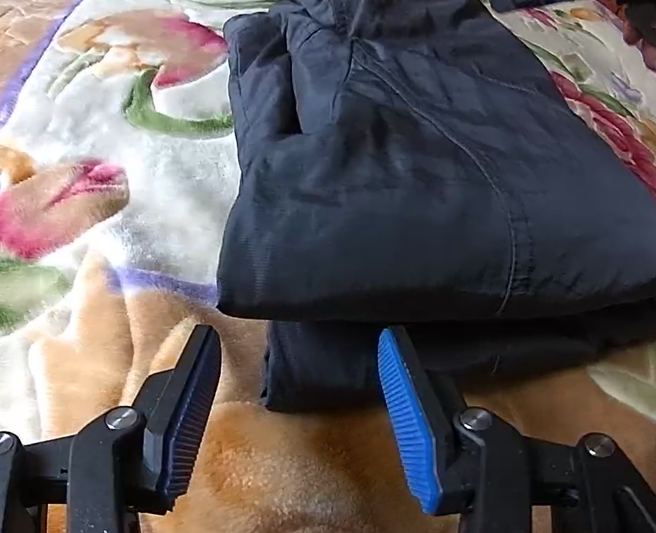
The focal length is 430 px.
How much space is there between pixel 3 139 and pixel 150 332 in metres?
0.18

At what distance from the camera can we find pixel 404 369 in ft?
0.32

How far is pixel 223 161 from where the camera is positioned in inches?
9.23

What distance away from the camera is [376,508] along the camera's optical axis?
0.391ft

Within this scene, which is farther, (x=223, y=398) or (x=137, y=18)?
(x=137, y=18)

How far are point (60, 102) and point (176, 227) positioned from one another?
152 mm

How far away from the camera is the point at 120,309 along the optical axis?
0.15m

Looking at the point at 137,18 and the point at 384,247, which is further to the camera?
the point at 137,18

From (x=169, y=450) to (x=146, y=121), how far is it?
0.23 m

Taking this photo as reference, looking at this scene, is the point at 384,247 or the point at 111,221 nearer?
the point at 384,247

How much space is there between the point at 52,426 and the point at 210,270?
9.3 cm

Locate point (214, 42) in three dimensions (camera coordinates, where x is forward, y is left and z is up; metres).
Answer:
(0.316, 0.093, 0.186)

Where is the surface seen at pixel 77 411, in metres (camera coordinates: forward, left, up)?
(0.119, 0.081, -0.049)

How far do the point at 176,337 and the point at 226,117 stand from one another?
0.17 metres

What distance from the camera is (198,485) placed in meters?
0.11

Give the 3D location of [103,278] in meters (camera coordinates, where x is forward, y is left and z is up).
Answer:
(0.160, 0.091, -0.006)

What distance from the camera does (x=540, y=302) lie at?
0.14 m

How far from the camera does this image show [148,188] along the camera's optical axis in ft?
0.68

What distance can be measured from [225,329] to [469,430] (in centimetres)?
10.5

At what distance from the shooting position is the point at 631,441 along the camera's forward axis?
0.538 ft

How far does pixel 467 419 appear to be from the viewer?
0.260 feet

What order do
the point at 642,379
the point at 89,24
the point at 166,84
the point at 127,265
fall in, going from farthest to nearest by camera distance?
the point at 89,24
the point at 166,84
the point at 642,379
the point at 127,265

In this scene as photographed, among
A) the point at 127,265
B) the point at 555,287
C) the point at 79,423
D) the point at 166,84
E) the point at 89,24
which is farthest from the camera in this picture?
the point at 89,24
